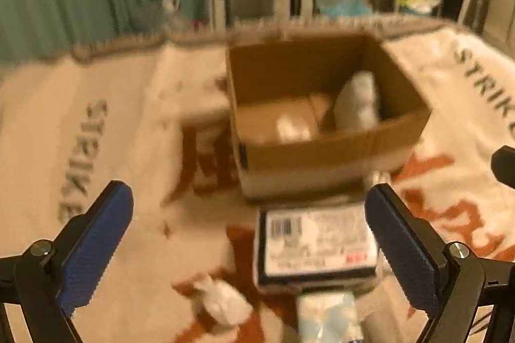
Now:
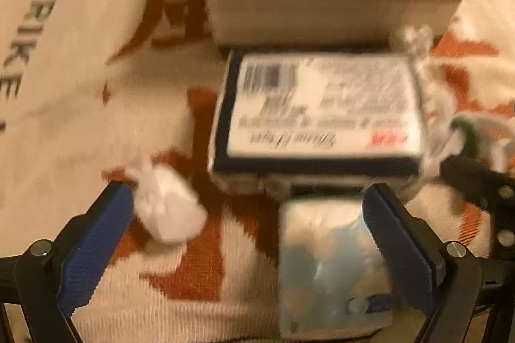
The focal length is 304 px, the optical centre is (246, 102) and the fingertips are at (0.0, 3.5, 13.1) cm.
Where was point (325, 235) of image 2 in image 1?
[324, 311]
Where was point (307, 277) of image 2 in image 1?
[315, 334]
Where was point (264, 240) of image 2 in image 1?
[287, 318]
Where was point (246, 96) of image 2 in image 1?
[273, 240]
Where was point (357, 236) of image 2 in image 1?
[341, 310]
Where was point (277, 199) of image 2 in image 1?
[294, 294]
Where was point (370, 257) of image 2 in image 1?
[350, 321]
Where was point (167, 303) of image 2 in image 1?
out of view
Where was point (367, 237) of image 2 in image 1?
[347, 311]
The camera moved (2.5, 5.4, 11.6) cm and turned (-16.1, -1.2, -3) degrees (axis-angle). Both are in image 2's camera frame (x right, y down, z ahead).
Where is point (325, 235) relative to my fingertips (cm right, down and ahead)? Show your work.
Same point in image 1: (324, 311)
Lens distortion: too large to triangulate
Depth ≈ 13.2 cm
Right of the camera ≈ 3.8 cm
Down from the camera ≈ 6.3 cm
From the fingertips = (right, down, depth) - fingertips = (3.8, 6.3, 13.2) - (0.0, 3.5, 13.1) = (3.8, 2.8, 0.1) cm
Would closing now pinch that exact spot? no
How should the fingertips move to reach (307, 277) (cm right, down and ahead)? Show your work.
Same point in image 1: (315, 334)
Lens distortion: too large to triangulate
Depth ≈ 11.9 cm
Right of the camera ≈ 2.8 cm
Down from the camera ≈ 7.9 cm
From the fingertips = (right, down, depth) - fingertips = (2.8, 7.9, 11.9) - (0.0, 3.5, 13.1) = (2.8, 4.4, -1.2) cm
Would closing now pinch that exact spot? no
